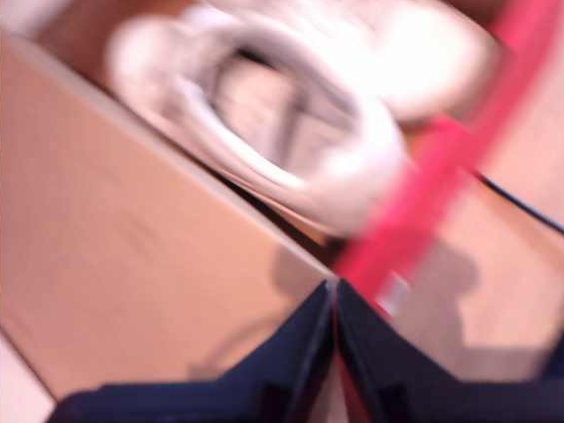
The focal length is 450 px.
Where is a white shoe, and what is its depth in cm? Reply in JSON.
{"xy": [235, 89], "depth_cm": 30.7}
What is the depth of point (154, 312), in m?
0.232
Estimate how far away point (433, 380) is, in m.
0.077
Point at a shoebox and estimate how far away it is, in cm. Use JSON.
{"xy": [145, 269], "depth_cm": 23.4}
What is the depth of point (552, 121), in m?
0.300
